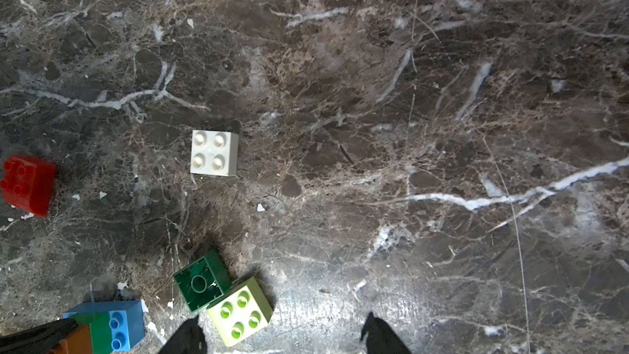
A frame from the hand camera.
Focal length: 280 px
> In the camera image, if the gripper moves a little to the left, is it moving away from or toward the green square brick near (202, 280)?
Toward.
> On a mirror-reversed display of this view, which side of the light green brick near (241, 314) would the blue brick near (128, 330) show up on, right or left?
Right.
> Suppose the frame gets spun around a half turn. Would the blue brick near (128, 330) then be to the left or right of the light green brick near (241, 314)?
Right.
